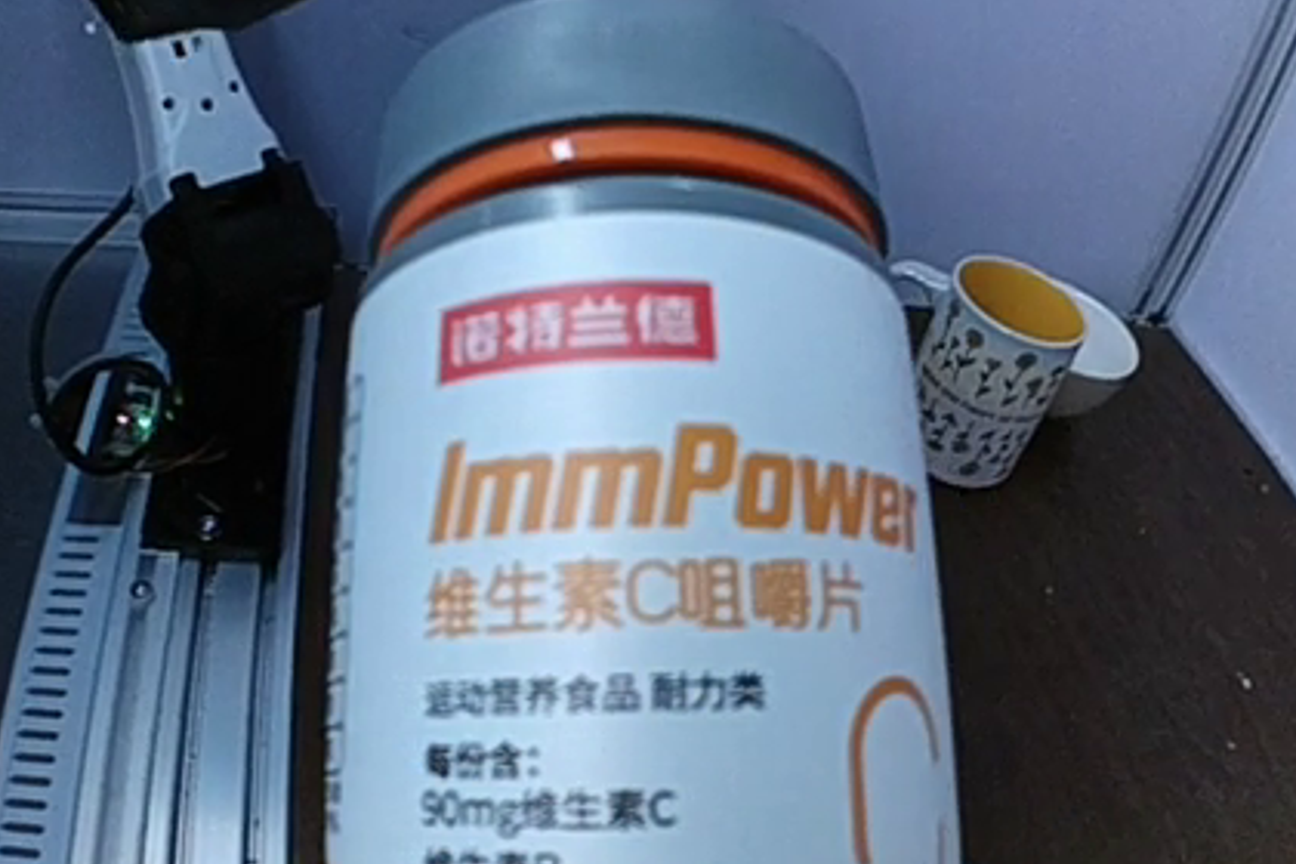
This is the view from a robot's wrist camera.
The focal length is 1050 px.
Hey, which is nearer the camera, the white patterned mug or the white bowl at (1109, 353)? white patterned mug
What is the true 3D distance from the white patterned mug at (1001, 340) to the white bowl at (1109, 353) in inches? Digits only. 6.7
